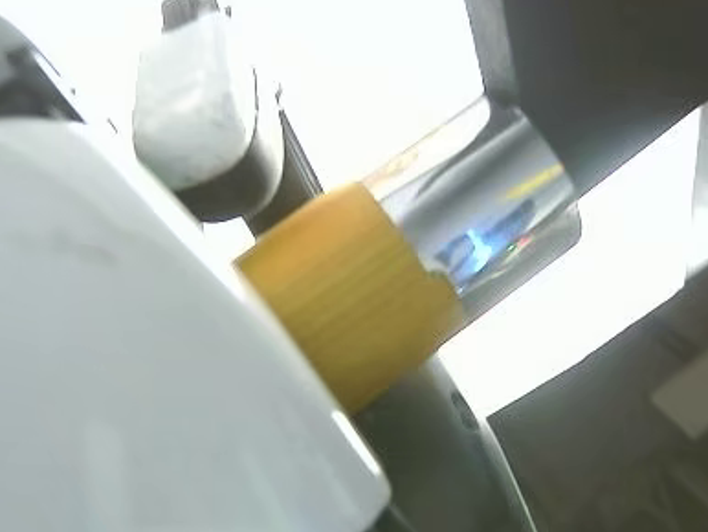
* **measured depth of the spot at 642,244:** 0.66 m
* **measured depth of the spot at 641,433:** 2.02 m
* **measured depth of the spot at 635,338:** 2.04 m
* **measured depth of the spot at 670,448:** 2.01 m
* **measured depth of the spot at 648,224:** 0.64 m
* **measured depth of the spot at 591,380:** 2.05 m
